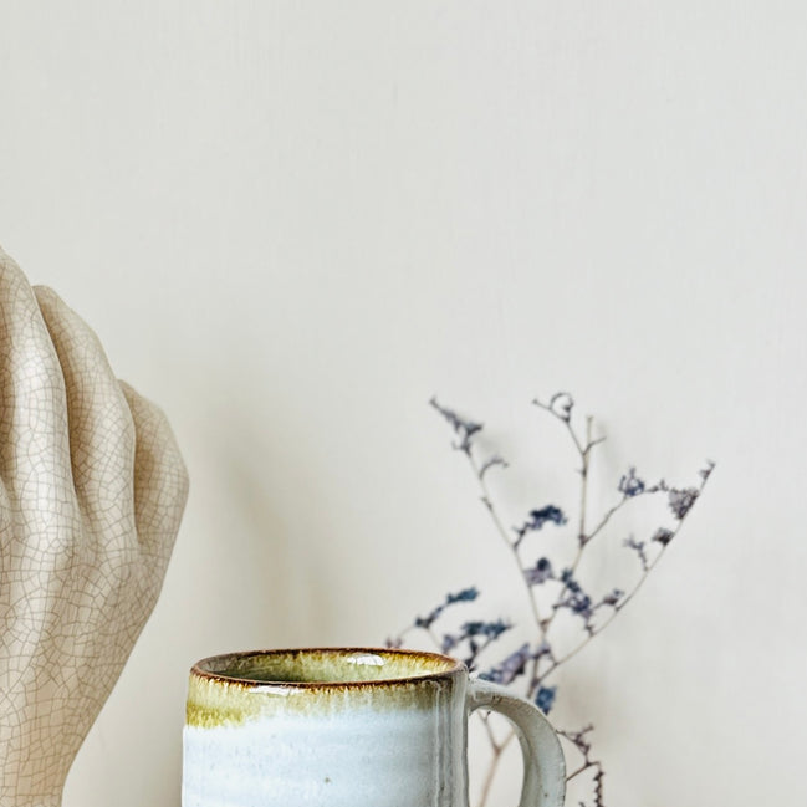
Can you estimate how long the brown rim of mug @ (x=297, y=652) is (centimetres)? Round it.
It measures roughly 8 cm.
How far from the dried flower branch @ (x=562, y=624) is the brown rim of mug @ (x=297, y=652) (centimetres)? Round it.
It comes to 13 cm.
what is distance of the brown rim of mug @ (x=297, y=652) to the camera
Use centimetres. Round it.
Around 62 cm.
